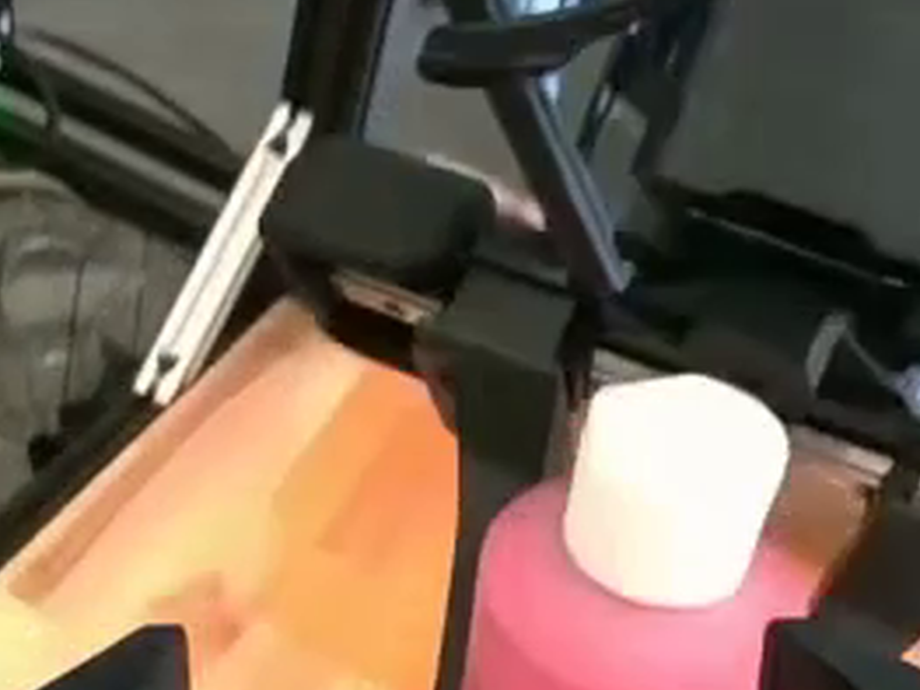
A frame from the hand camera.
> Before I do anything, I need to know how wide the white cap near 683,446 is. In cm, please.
Probably around 2.6 centimetres.
